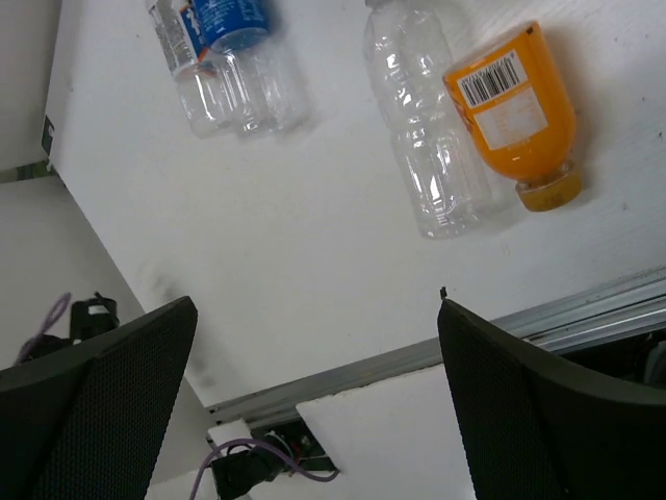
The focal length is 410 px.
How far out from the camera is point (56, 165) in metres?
0.903

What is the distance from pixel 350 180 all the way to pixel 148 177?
416 millimetres

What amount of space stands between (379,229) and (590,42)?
0.760 ft

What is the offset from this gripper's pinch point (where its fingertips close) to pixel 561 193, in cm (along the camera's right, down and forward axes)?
(16.2, -5.9, 12.6)

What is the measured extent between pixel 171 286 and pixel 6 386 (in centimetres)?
76.4

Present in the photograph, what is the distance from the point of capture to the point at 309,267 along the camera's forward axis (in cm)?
51.6

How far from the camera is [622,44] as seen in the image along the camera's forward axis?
253mm

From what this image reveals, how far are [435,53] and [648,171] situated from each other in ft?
0.576

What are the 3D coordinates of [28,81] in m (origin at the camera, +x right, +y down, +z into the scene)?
(-0.560, -0.321, 0.741)

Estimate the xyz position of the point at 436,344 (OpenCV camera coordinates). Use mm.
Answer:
(111, 95, 439)

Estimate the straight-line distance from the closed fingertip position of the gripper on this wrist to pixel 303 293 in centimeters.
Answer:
39.7

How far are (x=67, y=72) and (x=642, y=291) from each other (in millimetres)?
882

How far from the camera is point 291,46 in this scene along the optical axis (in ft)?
1.329

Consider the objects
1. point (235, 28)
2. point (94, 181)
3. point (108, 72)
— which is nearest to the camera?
point (235, 28)

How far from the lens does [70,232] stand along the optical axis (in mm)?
958

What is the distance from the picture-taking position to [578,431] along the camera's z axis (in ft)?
0.209

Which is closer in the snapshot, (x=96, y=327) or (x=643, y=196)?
(x=643, y=196)

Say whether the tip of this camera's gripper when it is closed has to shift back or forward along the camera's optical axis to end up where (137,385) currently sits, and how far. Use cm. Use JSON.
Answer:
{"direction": "back", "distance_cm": 4.4}

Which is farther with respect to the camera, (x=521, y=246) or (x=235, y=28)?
(x=235, y=28)

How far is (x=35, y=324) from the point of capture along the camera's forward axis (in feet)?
2.778

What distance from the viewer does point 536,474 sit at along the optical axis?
3.03 inches

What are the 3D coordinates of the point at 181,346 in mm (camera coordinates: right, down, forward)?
(-50, 30, 135)

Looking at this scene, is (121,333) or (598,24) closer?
(121,333)

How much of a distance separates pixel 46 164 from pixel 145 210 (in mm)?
441

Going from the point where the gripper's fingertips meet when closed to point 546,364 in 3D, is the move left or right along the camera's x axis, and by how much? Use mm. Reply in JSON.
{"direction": "right", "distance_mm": 51}

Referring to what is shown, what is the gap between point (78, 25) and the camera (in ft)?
2.071

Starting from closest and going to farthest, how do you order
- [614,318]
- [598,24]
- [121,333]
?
1. [121,333]
2. [598,24]
3. [614,318]
